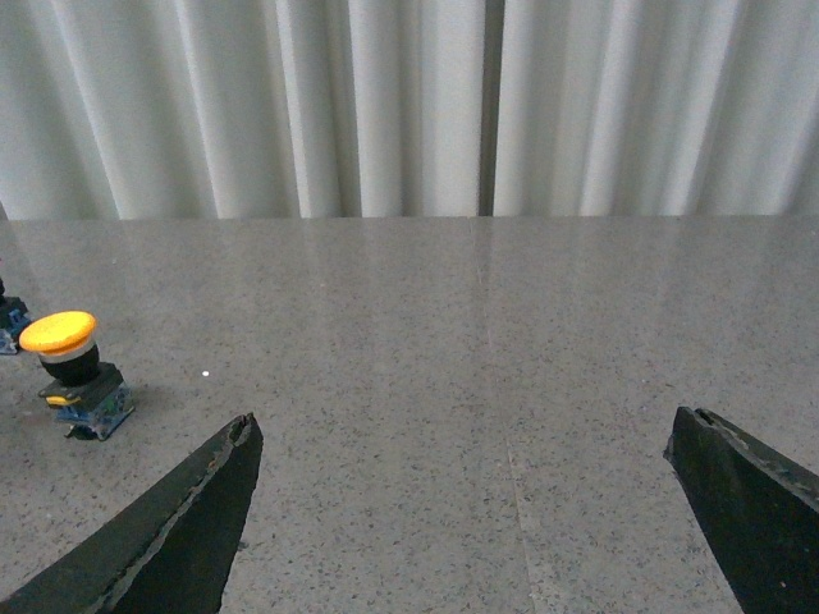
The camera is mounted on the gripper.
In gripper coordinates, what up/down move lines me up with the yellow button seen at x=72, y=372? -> 10.7 centimetres down
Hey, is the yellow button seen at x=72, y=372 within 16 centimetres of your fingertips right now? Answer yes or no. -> no
